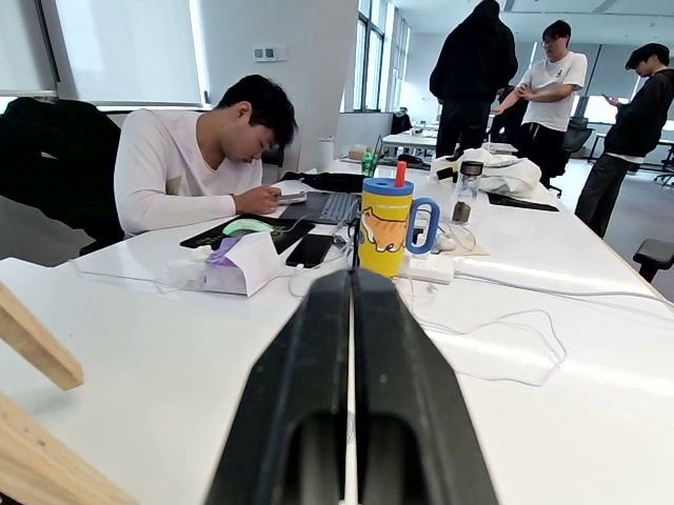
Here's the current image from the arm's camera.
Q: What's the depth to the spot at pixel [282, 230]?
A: 892 mm
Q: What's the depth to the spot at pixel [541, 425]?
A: 364 mm
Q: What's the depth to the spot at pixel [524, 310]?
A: 584 mm
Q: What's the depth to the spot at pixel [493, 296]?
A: 627 mm
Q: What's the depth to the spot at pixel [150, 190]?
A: 840 mm
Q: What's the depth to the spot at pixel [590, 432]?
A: 358 mm
